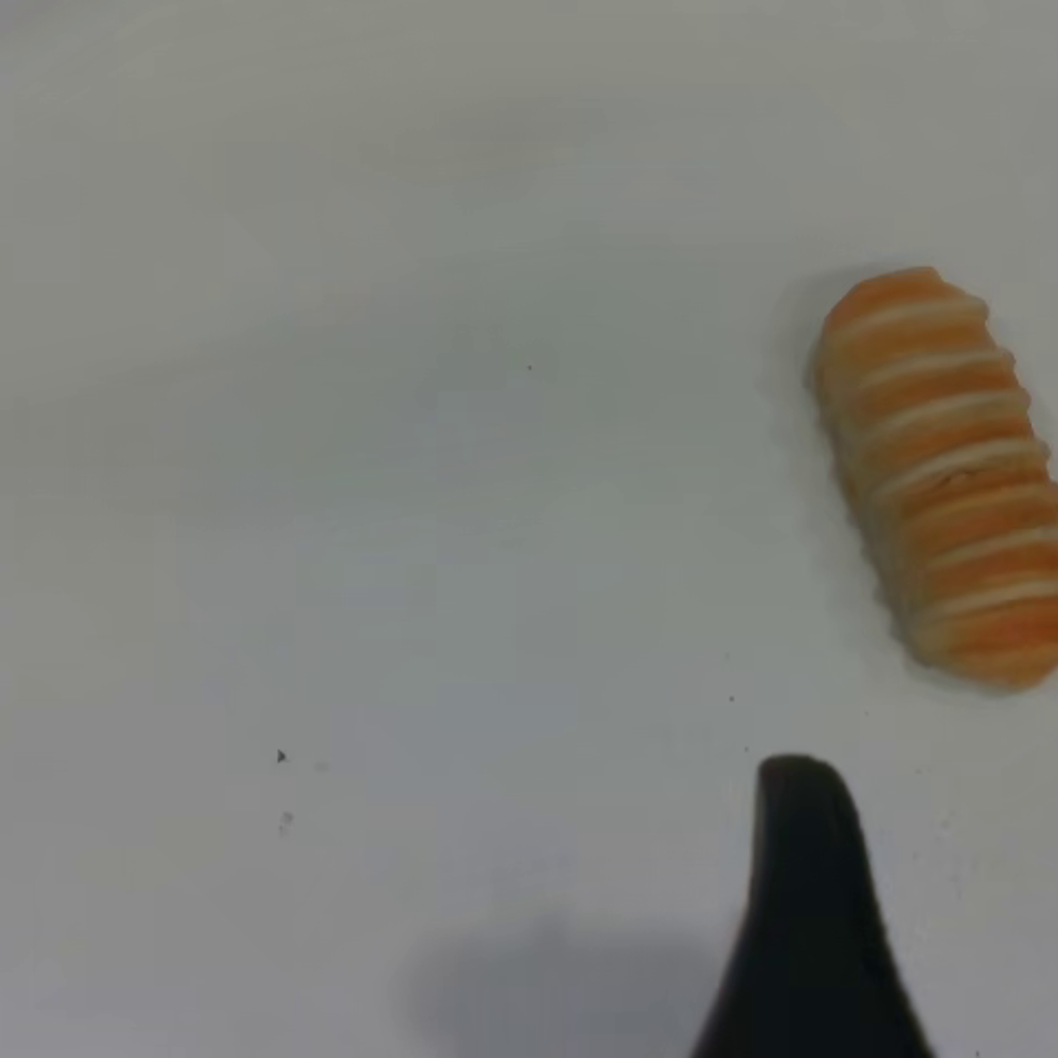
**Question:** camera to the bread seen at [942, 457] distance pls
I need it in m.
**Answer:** 0.413 m.

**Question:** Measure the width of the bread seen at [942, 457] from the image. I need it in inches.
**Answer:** 2.4 in.

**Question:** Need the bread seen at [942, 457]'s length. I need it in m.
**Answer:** 0.136 m.

